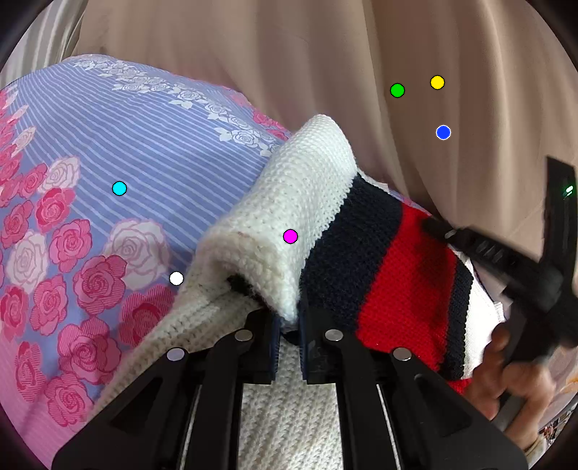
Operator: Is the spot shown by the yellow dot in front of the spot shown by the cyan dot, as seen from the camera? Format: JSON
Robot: {"value": false}
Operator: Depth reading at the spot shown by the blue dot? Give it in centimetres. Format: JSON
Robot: {"value_cm": 21.4}
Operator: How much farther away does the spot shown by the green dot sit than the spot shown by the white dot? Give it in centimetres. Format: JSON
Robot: {"value_cm": 10.6}
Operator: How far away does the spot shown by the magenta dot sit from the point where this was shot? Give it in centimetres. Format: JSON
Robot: {"value_cm": 10.9}
